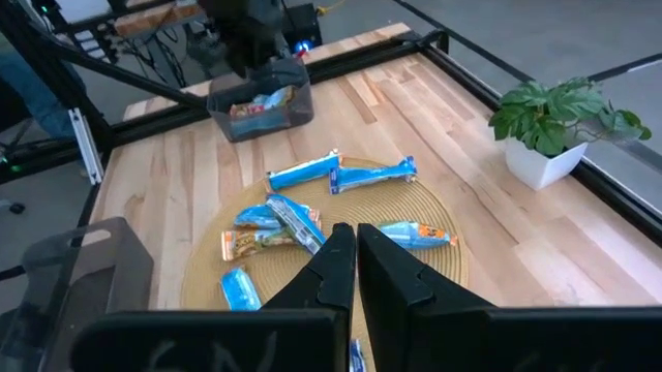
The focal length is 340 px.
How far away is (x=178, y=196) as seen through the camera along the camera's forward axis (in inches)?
22.65

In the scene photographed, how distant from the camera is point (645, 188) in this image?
53.61 inches

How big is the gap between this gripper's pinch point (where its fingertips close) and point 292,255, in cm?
34.9

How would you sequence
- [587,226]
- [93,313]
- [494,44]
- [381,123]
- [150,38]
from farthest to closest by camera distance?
1. [494,44]
2. [150,38]
3. [381,123]
4. [93,313]
5. [587,226]

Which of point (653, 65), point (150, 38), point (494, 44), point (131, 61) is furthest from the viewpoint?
point (494, 44)

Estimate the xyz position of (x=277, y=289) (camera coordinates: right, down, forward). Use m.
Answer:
(-0.063, 0.132, 0.414)

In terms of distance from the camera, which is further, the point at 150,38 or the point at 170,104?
the point at 150,38

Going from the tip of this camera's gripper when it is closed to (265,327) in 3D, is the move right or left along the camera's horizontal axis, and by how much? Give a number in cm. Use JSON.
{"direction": "left", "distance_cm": 1.7}

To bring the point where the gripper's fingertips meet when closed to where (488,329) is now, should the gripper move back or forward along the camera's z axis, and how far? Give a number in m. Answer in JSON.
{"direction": "back", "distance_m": 0.073}

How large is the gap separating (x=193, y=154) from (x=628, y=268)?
670 mm

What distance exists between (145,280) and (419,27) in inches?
116.19

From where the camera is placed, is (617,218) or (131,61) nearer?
(617,218)

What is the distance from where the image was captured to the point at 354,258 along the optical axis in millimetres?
80

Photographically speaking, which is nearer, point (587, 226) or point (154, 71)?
point (587, 226)

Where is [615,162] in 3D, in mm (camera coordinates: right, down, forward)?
(1278, -89, 1479)

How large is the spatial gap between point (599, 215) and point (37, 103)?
223.7 cm

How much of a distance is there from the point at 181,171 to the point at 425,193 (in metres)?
0.44

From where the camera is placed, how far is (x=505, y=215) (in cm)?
42.9

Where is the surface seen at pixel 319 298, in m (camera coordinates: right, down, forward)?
(-0.002, 0.021, 0.061)

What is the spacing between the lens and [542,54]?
220.0 centimetres

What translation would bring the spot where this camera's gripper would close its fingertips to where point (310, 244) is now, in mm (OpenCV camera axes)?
(-32, 57, 305)

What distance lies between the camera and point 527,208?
16.94 inches

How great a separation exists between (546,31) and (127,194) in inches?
112.42

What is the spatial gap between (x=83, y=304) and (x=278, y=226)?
28.7 cm

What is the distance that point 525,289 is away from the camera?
1.178 feet

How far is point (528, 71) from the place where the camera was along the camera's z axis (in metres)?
2.09

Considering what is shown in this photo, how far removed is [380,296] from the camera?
0.08 m
